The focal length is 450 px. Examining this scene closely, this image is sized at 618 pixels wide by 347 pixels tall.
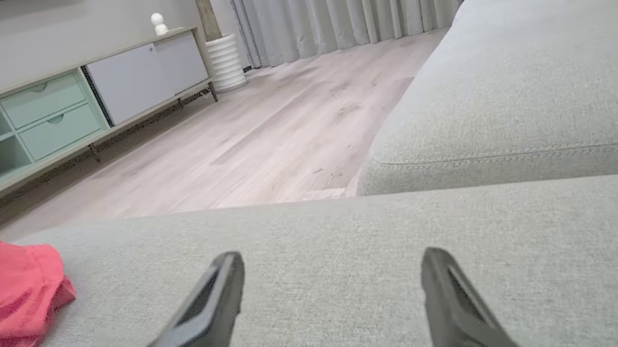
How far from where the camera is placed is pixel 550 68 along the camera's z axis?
1.908 ft

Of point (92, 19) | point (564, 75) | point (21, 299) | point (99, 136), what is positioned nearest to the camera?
point (21, 299)

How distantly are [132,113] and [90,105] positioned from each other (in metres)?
0.231

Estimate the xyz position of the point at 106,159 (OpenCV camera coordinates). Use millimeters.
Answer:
(-1088, -67, 2468)

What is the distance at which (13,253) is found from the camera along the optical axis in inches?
14.66

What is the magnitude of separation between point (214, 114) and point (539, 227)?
264.5 cm

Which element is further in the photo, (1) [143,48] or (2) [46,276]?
(1) [143,48]

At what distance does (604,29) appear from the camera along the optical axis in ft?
2.257

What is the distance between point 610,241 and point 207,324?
0.230 metres

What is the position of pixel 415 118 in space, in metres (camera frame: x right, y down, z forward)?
(0.140, -0.071, 0.591)

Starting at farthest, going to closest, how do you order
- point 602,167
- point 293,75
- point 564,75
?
point 293,75 → point 564,75 → point 602,167

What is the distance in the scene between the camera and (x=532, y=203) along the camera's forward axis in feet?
0.947

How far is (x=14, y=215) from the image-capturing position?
6.525 feet

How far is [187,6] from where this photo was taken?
11.212 ft

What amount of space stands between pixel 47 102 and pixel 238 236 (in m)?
2.060

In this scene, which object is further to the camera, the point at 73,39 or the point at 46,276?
the point at 73,39

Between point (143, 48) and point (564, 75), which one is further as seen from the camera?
point (143, 48)

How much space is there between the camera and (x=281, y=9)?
12.300ft

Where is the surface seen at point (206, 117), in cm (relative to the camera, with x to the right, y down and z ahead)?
(-60.8, -32.4, 273.7)

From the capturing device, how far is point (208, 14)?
3281mm

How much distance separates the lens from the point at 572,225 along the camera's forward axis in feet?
0.815

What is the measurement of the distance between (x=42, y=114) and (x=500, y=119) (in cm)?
207.2

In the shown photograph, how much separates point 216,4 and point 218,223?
363.9 cm
